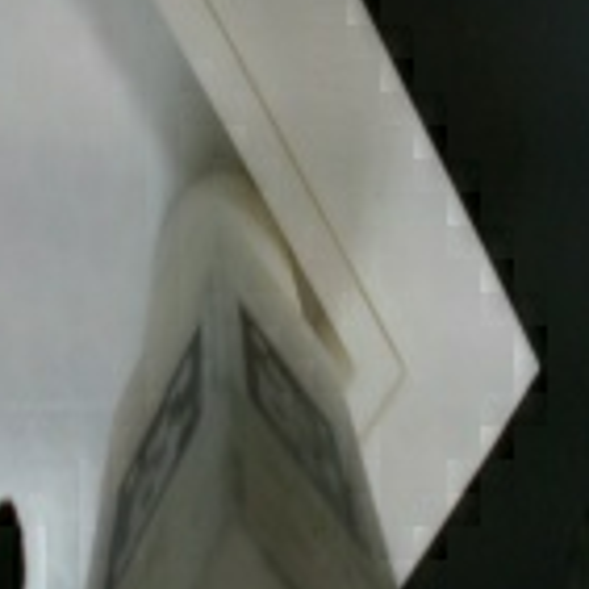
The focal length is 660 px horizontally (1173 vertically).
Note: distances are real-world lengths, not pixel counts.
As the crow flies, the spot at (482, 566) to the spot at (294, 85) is 100 millimeters.
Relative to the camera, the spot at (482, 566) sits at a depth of 184 millimeters.
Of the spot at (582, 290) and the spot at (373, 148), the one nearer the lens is the spot at (373, 148).
